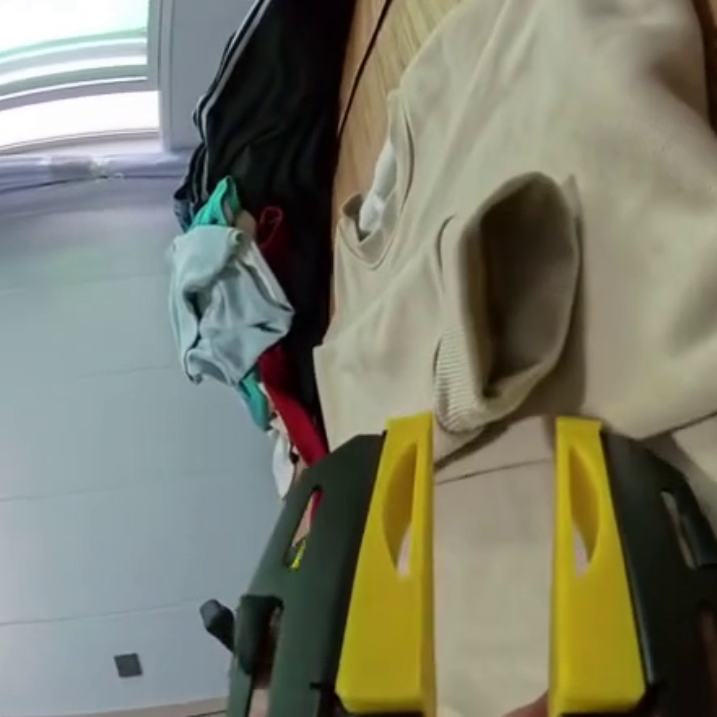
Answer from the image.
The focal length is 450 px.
Judge whether the spot at x=540, y=612 lies more than 13 cm away from the camera.
A. Yes B. No
A.
Which of the spot at x=447, y=62 or the spot at x=165, y=114 is the shorter distance from the camera?
A. the spot at x=165, y=114 B. the spot at x=447, y=62
B.
The spot at x=130, y=459 is how far from the camera?
A. 241.9 cm B. 354.8 cm
A.
Of the spot at x=332, y=109 and the spot at x=127, y=483, which lies nearer to the camera?
A. the spot at x=332, y=109 B. the spot at x=127, y=483
A.
Find the distance between the spot at x=321, y=299 and the camera.
A. 178.9 cm B. 94.3 cm
B.
